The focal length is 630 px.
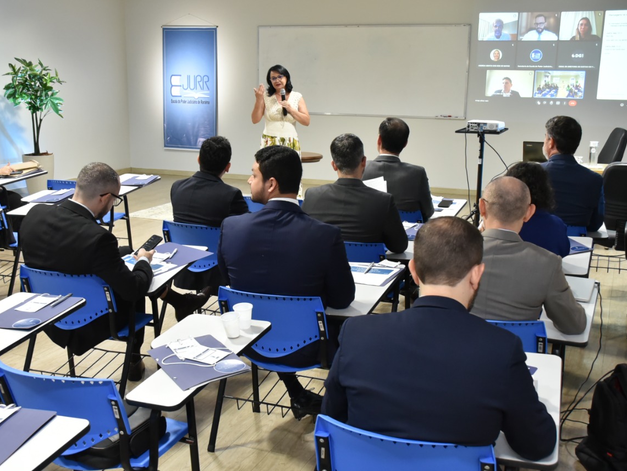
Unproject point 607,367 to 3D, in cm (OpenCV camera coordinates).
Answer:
(179, 80, 385)

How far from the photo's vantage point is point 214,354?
7.08 feet

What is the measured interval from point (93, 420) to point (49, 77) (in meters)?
7.26

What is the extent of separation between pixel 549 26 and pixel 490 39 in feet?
2.47

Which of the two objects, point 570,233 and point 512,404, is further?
point 570,233

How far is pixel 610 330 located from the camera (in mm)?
4398

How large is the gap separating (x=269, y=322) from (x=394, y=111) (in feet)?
23.8

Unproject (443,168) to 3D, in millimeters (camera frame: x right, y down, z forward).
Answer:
(1916, -985, 9338)

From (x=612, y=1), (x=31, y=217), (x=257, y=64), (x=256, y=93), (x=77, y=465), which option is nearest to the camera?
(x=77, y=465)

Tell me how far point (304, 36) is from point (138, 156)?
3720 mm

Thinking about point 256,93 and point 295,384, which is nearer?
point 295,384

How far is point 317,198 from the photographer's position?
3.66m

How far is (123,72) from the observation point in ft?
35.2

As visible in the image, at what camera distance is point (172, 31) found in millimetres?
10361

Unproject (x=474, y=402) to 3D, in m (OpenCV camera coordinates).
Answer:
(0.38, 0.39, 1.47)

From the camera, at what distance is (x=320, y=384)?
361cm

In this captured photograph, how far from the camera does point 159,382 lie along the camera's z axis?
78.1 inches

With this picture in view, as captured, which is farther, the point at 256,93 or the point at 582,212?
the point at 256,93

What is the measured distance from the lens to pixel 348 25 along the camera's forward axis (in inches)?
365

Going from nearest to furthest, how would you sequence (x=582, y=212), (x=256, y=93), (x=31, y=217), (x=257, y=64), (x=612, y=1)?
(x=31, y=217) < (x=582, y=212) < (x=256, y=93) < (x=612, y=1) < (x=257, y=64)

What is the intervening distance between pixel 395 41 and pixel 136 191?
174 inches

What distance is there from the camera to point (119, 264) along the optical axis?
9.63 feet

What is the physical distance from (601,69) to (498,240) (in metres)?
6.78
